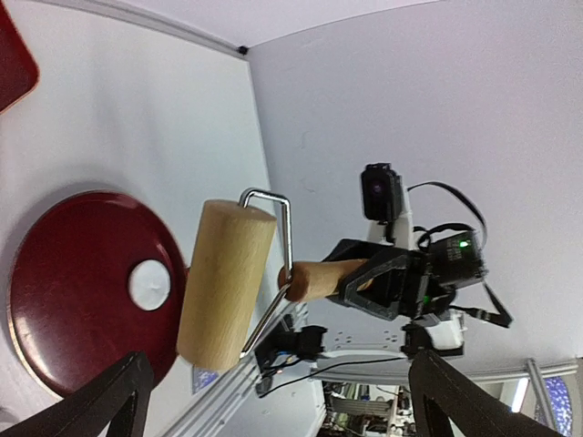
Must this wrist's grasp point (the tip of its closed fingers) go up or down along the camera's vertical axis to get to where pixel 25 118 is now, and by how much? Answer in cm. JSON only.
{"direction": "up", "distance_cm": 16.8}

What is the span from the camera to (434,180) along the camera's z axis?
0.703m

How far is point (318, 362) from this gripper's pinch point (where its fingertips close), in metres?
0.694

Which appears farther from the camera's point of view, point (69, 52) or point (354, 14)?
point (354, 14)

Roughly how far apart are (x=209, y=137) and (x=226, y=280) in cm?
52.6

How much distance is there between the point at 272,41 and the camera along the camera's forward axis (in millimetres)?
795

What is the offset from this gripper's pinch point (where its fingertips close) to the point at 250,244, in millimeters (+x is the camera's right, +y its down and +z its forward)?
(-17, -36, 64)

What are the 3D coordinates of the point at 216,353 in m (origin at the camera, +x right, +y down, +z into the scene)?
(-0.039, 0.081, 0.163)

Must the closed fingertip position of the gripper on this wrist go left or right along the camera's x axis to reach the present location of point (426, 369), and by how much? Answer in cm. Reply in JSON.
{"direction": "right", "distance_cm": 4.5}

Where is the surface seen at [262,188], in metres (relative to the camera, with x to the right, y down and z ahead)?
(-0.056, -0.066, 0.821)

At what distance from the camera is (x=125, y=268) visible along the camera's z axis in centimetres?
40.9

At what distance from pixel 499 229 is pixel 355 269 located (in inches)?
24.61

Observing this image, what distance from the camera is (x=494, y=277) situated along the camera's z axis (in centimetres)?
67.4

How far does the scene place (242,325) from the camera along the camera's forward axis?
0.551 ft

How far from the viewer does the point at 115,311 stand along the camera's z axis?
1.252ft

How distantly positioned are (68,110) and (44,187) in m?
0.112

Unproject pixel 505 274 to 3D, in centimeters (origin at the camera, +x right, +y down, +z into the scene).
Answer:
(57.9, 16.1, 66.0)

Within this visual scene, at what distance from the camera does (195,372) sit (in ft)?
1.675

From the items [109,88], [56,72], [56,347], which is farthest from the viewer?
[109,88]

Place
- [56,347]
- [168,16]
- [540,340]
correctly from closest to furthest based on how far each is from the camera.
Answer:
1. [56,347]
2. [168,16]
3. [540,340]

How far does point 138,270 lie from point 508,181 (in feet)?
2.647

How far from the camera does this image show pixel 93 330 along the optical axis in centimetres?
34.3

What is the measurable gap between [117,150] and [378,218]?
0.377 metres

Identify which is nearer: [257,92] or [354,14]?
[354,14]

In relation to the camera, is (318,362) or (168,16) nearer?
(168,16)

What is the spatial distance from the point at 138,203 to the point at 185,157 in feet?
0.537

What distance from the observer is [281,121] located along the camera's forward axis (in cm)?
83.5
